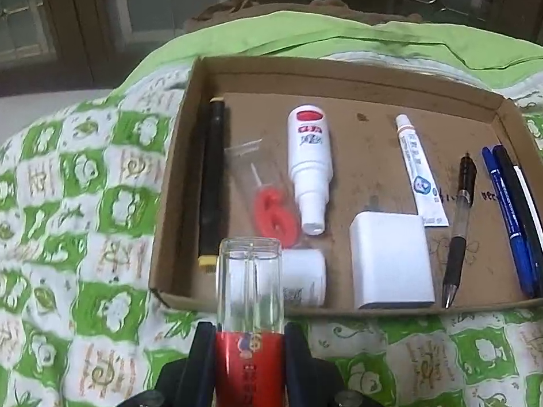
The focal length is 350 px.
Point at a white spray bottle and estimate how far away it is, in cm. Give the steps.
Location: (308, 169)
Endpoints: (288, 172), (332, 169)
Size in the image = √((332 − 288)² + (172 − 169)²) = 44 px
Physical size ≈ 2.8 cm
Depth = focal length × physical size / size in the image = 350 × 2.8 / 44 = 22.3 cm
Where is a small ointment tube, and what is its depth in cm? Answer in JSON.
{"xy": [419, 173], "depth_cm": 23.9}
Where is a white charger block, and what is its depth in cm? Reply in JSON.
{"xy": [391, 266], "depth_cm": 18.7}
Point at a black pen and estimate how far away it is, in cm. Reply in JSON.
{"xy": [459, 226], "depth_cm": 22.1}
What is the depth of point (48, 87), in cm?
127.4
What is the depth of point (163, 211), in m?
0.191
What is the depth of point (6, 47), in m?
1.118
